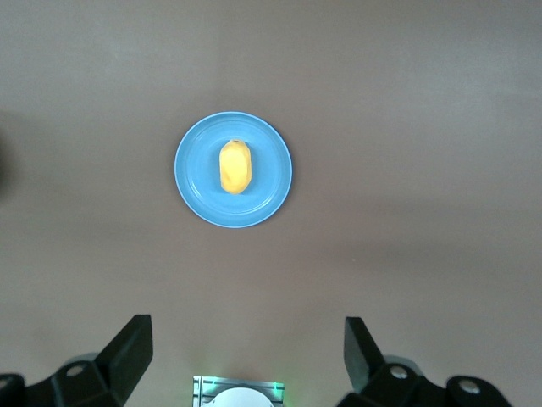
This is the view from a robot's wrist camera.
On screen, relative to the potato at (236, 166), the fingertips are lower.
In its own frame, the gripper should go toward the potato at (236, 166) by 4.3 cm to the left and 7.8 cm up.
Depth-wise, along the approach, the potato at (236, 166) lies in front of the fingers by 36.5 cm.
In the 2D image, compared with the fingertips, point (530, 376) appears lower.
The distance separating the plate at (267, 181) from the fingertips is 41.9 cm.
